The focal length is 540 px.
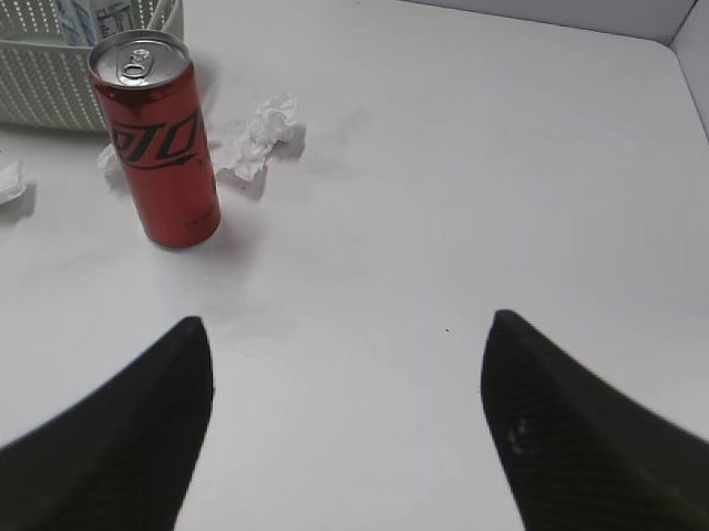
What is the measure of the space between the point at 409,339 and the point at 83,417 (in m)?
0.294

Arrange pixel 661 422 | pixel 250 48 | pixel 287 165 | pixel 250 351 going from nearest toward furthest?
pixel 661 422 < pixel 250 351 < pixel 287 165 < pixel 250 48

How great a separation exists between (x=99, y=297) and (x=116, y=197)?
0.091 meters

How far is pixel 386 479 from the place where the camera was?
30.5 cm

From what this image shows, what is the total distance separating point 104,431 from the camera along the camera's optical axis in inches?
2.99

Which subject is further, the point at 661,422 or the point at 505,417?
the point at 505,417

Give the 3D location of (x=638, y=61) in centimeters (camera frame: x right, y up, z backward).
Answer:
(31.2, 20.4, -60.7)

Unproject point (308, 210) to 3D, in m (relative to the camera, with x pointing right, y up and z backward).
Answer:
(-0.038, 0.027, -0.426)

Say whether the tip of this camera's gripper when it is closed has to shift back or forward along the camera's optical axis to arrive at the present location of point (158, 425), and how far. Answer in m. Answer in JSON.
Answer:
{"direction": "back", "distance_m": 0.030}

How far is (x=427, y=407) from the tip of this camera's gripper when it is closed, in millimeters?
229

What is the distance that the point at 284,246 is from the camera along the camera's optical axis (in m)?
0.402

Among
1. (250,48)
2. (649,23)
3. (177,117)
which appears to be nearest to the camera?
(177,117)

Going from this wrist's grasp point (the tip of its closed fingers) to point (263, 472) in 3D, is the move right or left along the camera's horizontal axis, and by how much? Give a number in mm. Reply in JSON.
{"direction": "left", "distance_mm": 51}

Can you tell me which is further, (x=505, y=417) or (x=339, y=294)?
(x=339, y=294)

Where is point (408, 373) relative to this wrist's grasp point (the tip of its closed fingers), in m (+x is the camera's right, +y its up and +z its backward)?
(0.034, -0.056, -0.225)

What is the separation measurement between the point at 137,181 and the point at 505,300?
25.9 cm

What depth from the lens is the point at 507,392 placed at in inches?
4.19

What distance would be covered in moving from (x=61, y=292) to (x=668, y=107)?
0.573 metres

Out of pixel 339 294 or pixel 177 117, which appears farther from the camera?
pixel 339 294

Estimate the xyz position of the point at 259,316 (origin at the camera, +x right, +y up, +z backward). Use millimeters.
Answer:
(-65, -48, -363)

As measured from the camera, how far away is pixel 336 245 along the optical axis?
407 millimetres

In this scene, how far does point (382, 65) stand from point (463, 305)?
0.963 feet

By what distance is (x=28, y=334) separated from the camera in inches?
13.49

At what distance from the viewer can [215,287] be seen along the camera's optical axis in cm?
37.5

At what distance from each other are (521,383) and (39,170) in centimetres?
44.0

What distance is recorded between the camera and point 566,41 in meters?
0.623

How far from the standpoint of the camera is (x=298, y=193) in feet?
1.432
